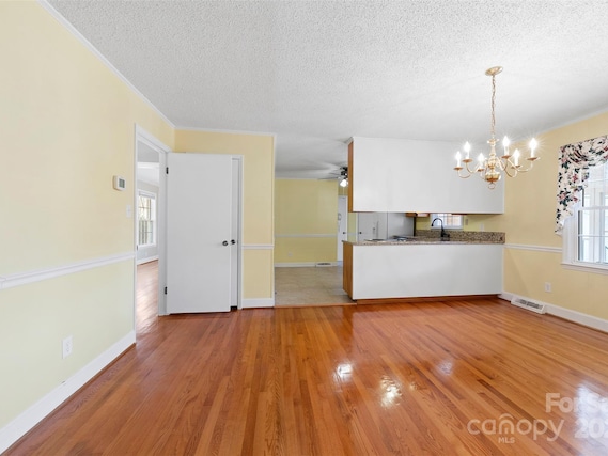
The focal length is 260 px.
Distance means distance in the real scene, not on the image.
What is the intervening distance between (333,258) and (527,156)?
4685 millimetres

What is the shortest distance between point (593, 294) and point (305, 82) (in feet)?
12.7

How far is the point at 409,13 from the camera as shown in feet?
5.03

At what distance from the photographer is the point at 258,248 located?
11.9 ft

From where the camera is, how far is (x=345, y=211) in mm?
7603

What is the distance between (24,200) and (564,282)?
5.09m

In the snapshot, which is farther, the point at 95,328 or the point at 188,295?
the point at 188,295

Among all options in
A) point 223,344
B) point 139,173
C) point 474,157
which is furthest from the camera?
point 139,173

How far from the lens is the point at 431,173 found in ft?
13.2

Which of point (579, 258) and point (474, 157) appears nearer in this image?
point (579, 258)

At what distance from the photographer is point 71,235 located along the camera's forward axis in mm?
1799

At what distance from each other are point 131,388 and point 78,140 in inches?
69.0

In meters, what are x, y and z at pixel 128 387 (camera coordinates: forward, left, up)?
(1.89, 1.23, -1.12)

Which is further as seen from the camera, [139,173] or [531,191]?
[139,173]

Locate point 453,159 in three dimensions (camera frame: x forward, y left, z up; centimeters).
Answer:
(402, -236, 107)

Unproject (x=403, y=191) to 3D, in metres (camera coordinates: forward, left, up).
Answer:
(3.98, -1.55, 0.56)

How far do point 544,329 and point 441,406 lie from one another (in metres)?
2.13

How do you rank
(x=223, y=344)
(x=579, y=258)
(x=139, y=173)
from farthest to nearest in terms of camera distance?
(x=139, y=173), (x=579, y=258), (x=223, y=344)

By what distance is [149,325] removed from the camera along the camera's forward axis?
120 inches

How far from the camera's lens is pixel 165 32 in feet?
5.86

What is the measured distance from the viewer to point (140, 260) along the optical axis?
734cm

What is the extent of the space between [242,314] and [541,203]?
167 inches

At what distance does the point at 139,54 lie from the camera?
6.68ft
